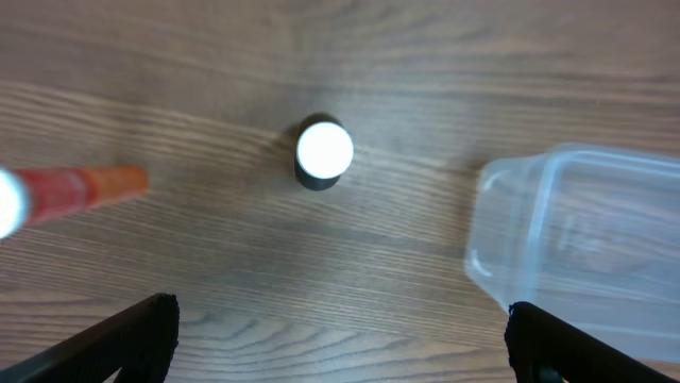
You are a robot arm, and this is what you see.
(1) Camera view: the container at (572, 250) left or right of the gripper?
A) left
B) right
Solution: B
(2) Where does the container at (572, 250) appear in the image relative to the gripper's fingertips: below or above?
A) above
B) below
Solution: A
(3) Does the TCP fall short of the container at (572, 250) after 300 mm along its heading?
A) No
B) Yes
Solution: A
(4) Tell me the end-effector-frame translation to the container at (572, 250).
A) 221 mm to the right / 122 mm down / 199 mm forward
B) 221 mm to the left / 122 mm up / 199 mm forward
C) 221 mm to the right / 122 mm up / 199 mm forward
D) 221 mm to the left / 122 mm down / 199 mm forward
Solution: A
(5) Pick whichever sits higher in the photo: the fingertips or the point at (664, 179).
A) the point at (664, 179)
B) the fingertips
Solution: A
